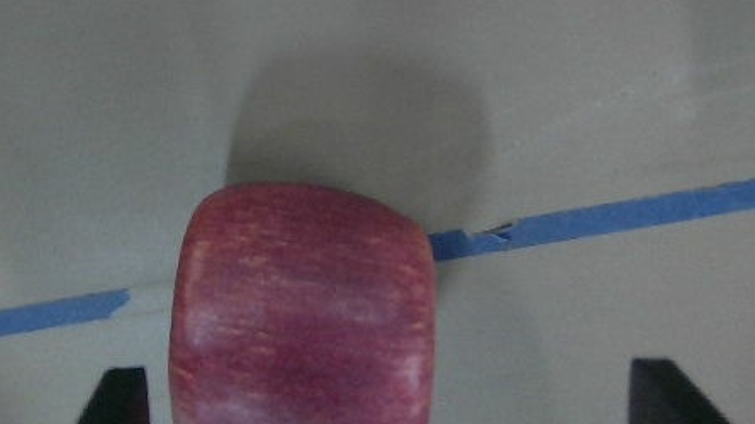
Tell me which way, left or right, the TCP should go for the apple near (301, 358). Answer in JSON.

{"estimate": "left"}

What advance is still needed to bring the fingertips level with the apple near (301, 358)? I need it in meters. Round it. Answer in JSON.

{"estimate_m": 0.03}

